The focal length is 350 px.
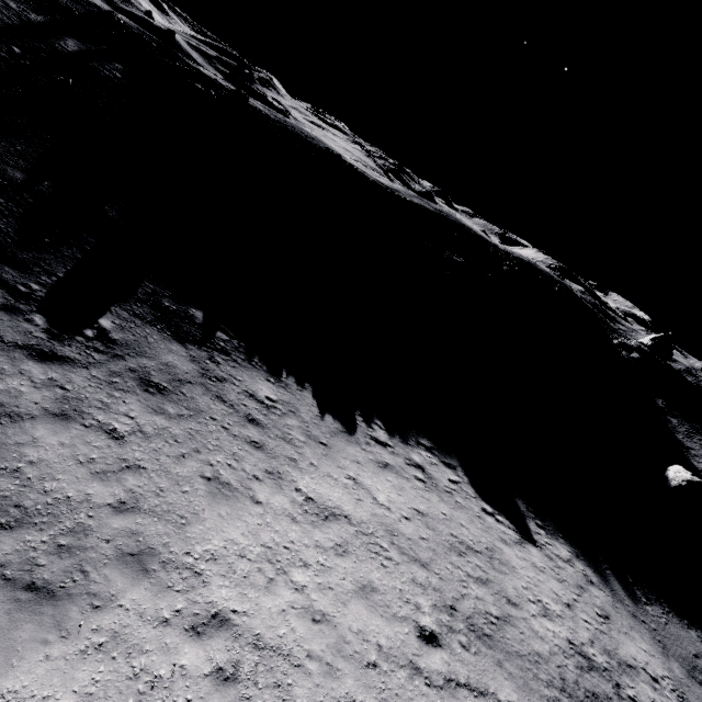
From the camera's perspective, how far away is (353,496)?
12.1 meters

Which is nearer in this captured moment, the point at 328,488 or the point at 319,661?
the point at 319,661

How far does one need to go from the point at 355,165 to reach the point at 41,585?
43024mm

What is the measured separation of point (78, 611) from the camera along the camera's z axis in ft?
21.5

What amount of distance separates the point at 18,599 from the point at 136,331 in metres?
8.14

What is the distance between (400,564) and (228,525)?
545 cm

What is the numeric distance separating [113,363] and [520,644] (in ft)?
50.8

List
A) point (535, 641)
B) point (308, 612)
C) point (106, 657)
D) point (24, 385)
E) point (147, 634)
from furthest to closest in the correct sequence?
point (535, 641) → point (24, 385) → point (308, 612) → point (147, 634) → point (106, 657)

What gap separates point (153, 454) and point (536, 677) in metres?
12.8

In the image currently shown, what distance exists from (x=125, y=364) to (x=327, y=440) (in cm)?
738

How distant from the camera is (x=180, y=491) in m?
9.16

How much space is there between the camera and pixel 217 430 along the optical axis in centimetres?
1124

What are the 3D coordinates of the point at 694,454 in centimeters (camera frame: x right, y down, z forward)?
(2833, 854, 2892)

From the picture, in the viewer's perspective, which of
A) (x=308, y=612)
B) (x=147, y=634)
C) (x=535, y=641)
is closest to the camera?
(x=147, y=634)

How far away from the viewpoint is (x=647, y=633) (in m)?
15.5

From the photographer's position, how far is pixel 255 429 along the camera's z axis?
12.1 metres

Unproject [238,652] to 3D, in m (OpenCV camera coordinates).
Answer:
(-2.29, 6.13, 7.15)

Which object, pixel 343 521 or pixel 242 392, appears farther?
pixel 242 392

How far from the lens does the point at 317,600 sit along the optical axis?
877 centimetres

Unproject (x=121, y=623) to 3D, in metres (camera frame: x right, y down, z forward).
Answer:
(-4.39, 5.21, 6.70)

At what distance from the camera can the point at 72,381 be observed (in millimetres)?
9875

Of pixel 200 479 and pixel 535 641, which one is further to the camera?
pixel 535 641

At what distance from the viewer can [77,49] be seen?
21.9m
